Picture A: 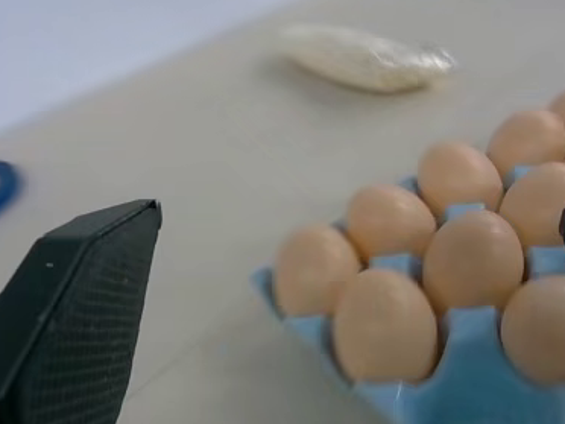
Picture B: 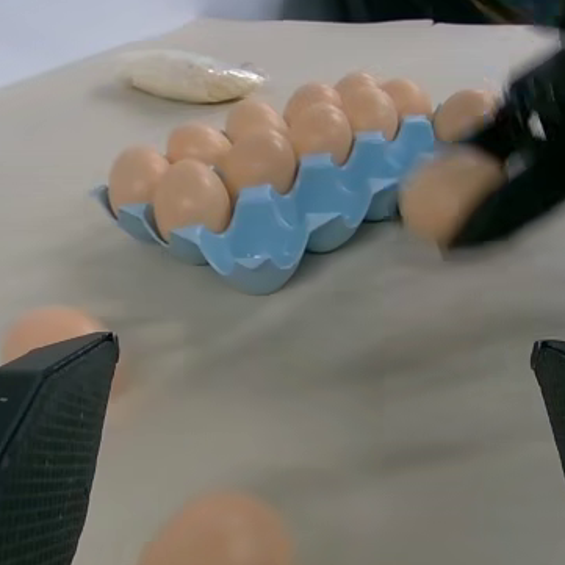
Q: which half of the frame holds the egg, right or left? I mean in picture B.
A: left
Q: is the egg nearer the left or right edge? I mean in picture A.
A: right
